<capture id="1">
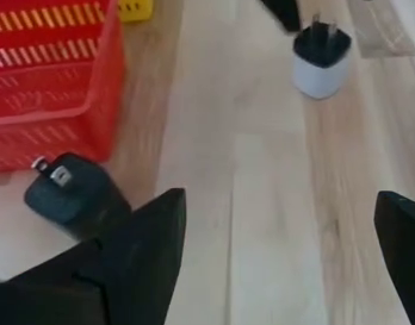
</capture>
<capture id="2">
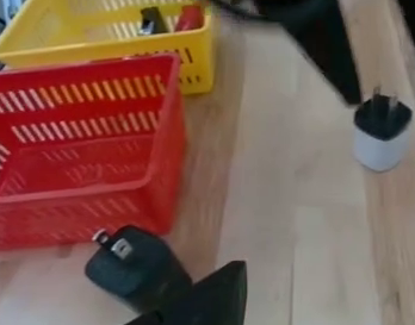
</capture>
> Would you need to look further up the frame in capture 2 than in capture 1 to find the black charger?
No
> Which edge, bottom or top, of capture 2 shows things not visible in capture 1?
Top
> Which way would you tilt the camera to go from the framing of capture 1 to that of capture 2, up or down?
Up
